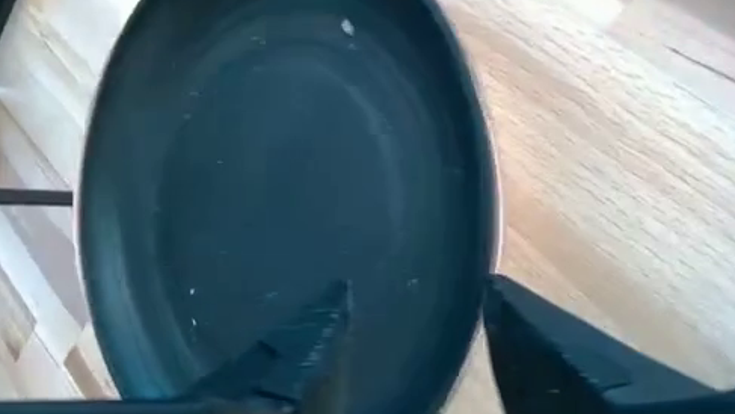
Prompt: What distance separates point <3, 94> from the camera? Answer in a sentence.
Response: Point <3, 94> has a depth from the camera of 0.375 m.

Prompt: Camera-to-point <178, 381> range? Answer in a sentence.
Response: From the look of it, point <178, 381> is 0.206 m from the camera.

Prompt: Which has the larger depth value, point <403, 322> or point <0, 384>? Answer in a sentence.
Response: Of point <403, 322> and point <0, 384>, the more distant from the viewpoint is point <0, 384>.

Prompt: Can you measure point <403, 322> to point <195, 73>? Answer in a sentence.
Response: Going straight from point <403, 322> to point <195, 73> covers 0.141 m.

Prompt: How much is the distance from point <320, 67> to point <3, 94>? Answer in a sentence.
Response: The 3D distance between point <320, 67> and point <3, 94> comes to 0.320 m.

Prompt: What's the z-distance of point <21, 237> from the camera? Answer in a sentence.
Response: The range from the camera to point <21, 237> is 0.365 m.

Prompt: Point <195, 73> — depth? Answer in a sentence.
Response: The z-distance from the camera to point <195, 73> is 0.217 m.

